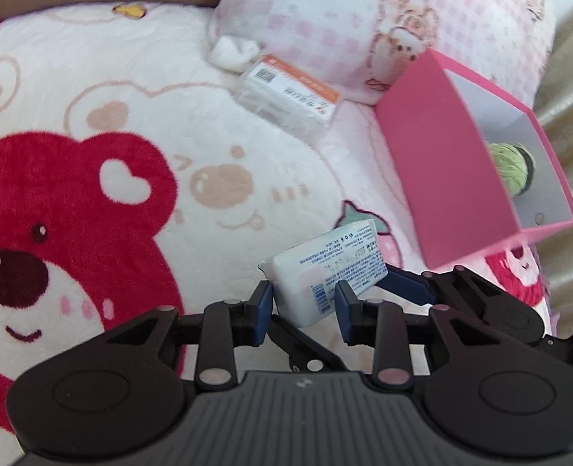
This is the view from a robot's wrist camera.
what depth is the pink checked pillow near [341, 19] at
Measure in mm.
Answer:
239
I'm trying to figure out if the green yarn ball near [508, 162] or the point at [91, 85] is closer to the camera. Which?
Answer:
point at [91, 85]
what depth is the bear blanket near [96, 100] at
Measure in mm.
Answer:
191
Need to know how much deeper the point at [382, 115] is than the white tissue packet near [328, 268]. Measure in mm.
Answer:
158
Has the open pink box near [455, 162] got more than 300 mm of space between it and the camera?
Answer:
nope
